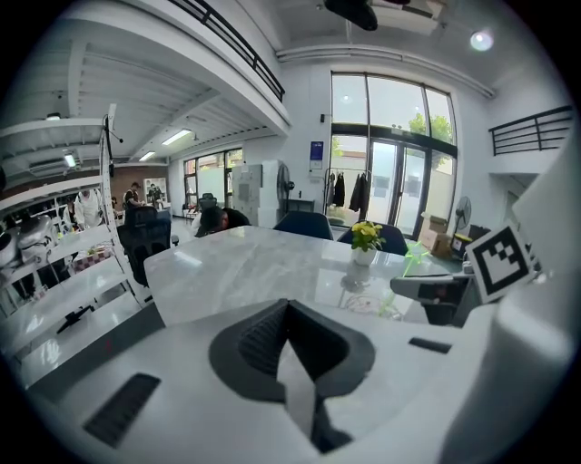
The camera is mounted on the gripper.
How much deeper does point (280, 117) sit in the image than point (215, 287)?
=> about 213 centimetres
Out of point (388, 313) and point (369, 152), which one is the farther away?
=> point (369, 152)
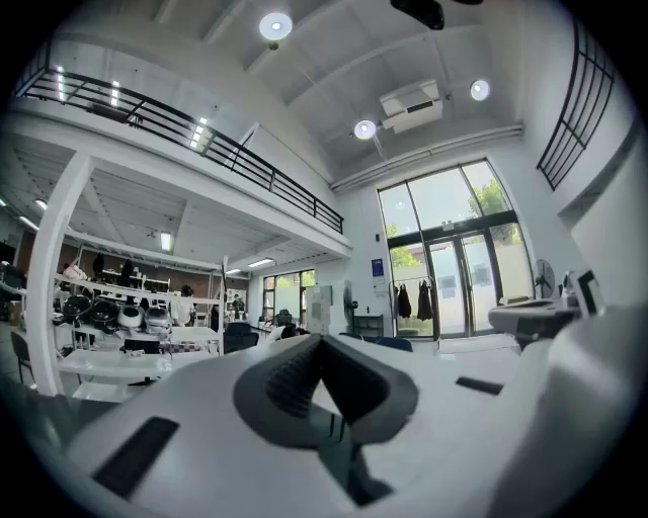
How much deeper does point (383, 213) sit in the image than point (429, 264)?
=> about 97 centimetres
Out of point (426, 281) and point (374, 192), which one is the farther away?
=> point (374, 192)
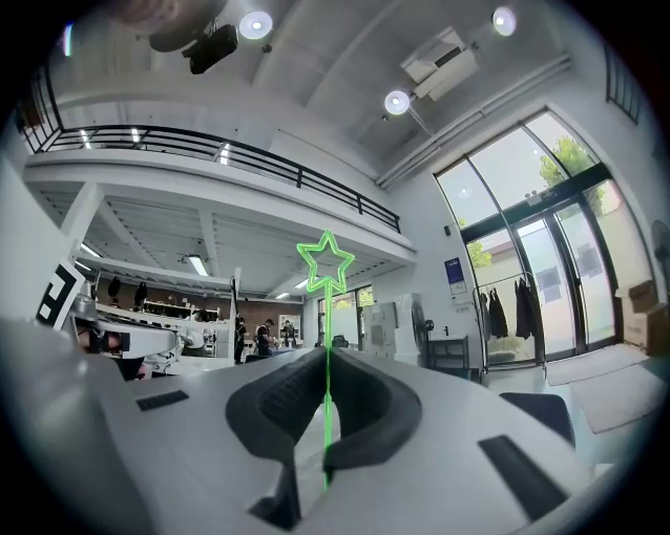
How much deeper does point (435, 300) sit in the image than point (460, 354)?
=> about 70 centimetres
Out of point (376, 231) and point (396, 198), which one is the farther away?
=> point (396, 198)
